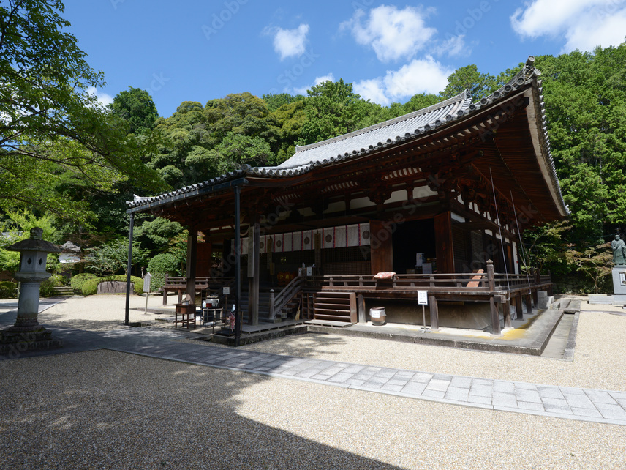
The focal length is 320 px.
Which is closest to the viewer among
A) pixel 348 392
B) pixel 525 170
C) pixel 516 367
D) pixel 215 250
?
pixel 348 392

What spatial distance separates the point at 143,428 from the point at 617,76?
3919 cm

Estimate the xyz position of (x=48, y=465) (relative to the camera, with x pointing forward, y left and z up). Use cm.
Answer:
(257, 207, -181)

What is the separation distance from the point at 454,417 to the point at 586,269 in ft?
84.5

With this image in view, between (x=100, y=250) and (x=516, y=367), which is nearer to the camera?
(x=516, y=367)

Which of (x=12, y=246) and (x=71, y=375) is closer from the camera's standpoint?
(x=71, y=375)

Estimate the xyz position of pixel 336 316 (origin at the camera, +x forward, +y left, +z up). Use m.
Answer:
(9.78, -0.71, -2.47)

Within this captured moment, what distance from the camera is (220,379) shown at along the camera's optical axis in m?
4.88

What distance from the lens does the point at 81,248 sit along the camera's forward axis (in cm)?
2654

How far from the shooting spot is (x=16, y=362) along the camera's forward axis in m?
5.85

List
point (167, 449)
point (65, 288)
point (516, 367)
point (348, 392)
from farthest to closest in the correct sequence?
1. point (65, 288)
2. point (516, 367)
3. point (348, 392)
4. point (167, 449)

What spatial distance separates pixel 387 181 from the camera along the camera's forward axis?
9.85 meters

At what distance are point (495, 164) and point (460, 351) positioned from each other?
5770mm

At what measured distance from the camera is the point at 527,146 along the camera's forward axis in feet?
25.5

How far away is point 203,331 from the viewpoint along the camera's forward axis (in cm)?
915

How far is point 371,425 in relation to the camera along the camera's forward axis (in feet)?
10.7

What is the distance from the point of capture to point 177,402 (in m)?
3.94

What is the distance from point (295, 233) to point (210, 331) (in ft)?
15.0

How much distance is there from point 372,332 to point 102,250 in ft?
80.8

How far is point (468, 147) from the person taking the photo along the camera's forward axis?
776 cm

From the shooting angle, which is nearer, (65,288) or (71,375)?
(71,375)

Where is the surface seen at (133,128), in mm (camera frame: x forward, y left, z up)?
(36489, 20070, 11942)

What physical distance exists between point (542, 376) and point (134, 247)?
2719cm
